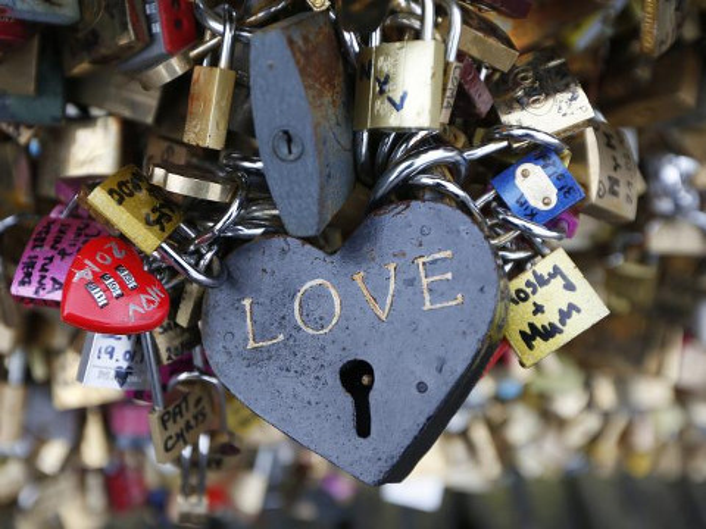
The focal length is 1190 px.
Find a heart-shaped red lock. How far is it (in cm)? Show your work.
Location: (112, 290)
Edges: (71, 266), (163, 319)
Span in the image = sqrt((163 - 71)^2 + (319 - 266)^2) = 106 px
Real span ≈ 4.3 cm
Distance = focal length * real span / span in the image = 1190 * 4.3 / 106 = 48.3 cm
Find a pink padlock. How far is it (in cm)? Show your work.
Location: (50, 259)
Edges: (21, 300), (78, 219)
Span in the image = sqrt((78 - 21)^2 + (300 - 219)^2) = 99 px
Real span ≈ 4.3 cm
Distance = focal length * real span / span in the image = 1190 * 4.3 / 99 = 51.7 cm
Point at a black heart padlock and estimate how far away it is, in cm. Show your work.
Location: (362, 334)
Edges: (221, 378), (503, 290)
Span in the image = sqrt((503 - 221)^2 + (378 - 290)^2) = 295 px
Real span ≈ 11.4 cm
Distance = focal length * real span / span in the image = 1190 * 11.4 / 295 = 46.0 cm
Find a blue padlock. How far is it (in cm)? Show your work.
Location: (539, 187)
Edges: (491, 182), (583, 190)
Span in the image = sqrt((583 - 491)^2 + (190 - 182)^2) = 92 px
Real span ≈ 3.8 cm
Distance = focal length * real span / span in the image = 1190 * 3.8 / 92 = 49.2 cm
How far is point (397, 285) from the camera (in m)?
0.45
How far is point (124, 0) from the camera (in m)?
0.50
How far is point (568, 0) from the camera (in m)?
0.57
